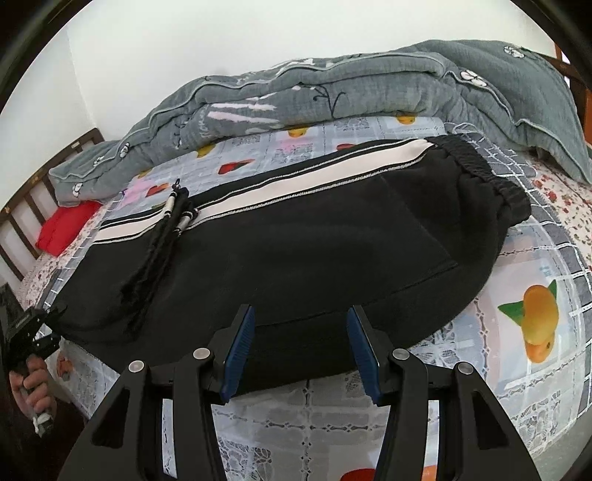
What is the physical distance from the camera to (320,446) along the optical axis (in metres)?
0.10

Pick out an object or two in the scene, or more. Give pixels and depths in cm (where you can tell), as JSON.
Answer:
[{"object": "drawstring", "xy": [162, 236], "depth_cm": 23.1}, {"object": "red cushion", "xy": [63, 229]}, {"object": "rumpled grey quilt", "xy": [332, 92], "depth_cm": 38.3}, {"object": "wooden headboard", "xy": [37, 177]}]

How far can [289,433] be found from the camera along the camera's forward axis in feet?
0.37

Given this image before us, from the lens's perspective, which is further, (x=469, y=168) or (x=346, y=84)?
(x=346, y=84)

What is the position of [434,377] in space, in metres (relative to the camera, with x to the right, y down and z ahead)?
(0.050, 0.047, 0.065)

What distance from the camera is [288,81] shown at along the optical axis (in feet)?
1.30

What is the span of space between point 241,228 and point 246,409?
168mm

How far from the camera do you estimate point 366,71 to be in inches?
13.40

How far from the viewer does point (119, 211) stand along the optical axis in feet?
1.53

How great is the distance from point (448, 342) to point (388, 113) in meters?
0.47

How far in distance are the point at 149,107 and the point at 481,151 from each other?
116.5cm

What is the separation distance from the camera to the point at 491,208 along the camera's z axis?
125 mm

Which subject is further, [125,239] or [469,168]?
[125,239]

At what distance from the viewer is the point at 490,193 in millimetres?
130

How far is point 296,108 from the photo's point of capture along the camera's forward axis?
413mm

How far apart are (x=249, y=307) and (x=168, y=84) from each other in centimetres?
100.9

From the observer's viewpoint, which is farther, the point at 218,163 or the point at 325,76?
the point at 218,163

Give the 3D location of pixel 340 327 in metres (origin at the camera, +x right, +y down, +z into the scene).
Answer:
(0.026, 0.048, 0.138)
